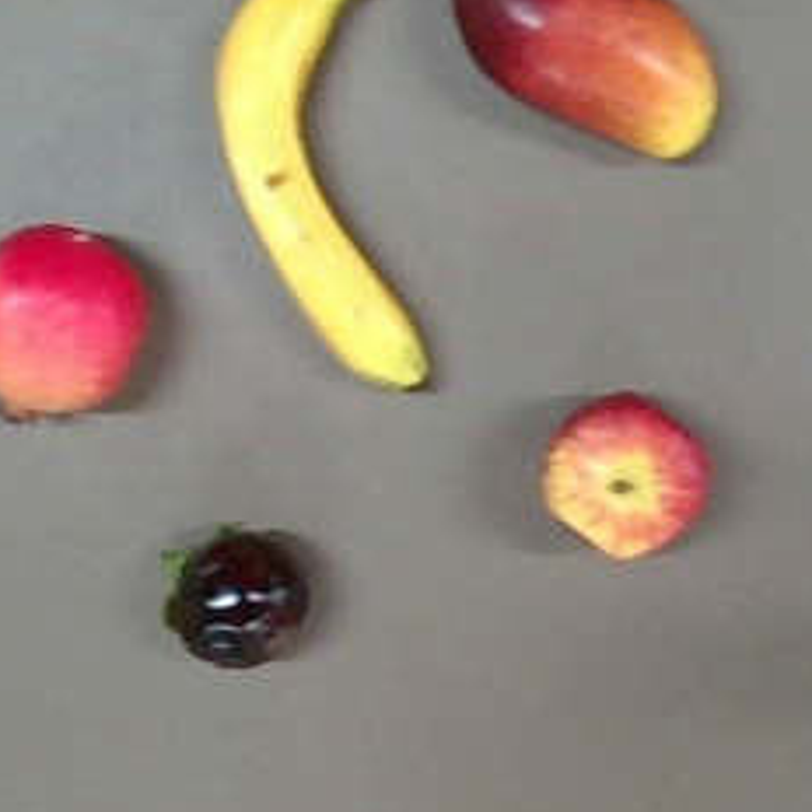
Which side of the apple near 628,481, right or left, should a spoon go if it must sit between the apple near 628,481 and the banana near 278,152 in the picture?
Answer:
left
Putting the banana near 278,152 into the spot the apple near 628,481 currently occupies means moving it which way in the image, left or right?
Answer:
right
